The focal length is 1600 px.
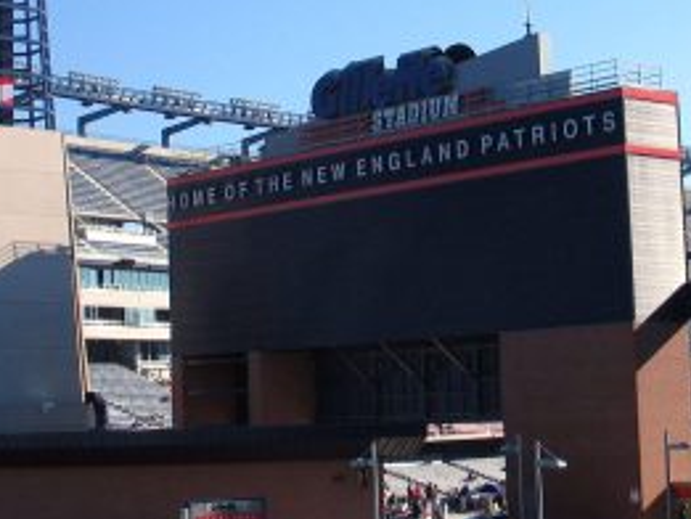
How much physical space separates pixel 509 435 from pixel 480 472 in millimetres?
20856

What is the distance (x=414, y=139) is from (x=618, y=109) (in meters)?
8.51

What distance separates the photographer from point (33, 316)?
55.9m

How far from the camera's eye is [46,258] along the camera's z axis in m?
56.1

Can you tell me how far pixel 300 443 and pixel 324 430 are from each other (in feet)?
2.41

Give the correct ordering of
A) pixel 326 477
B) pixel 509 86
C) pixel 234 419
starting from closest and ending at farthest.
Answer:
pixel 326 477 → pixel 509 86 → pixel 234 419

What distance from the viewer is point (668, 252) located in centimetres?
4974

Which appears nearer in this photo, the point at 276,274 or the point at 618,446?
the point at 618,446

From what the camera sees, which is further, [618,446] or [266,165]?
[266,165]

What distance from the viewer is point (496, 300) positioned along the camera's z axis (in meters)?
52.4

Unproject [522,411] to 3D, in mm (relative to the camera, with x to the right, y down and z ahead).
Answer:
(5687, 4872, 51278)

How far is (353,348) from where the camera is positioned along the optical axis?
6011 centimetres

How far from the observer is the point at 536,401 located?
50.8 m

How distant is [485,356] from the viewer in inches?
2225

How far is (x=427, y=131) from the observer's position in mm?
54576

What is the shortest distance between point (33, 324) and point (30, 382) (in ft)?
6.56

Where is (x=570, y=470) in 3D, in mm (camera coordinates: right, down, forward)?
(6989, 6527, 49687)

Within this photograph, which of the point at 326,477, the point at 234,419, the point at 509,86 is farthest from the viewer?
the point at 234,419

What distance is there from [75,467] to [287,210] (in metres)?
17.2

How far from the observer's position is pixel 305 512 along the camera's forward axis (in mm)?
44071

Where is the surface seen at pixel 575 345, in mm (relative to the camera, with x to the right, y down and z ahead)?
(7217, 2695, 49990)

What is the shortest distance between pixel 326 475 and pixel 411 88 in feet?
59.5
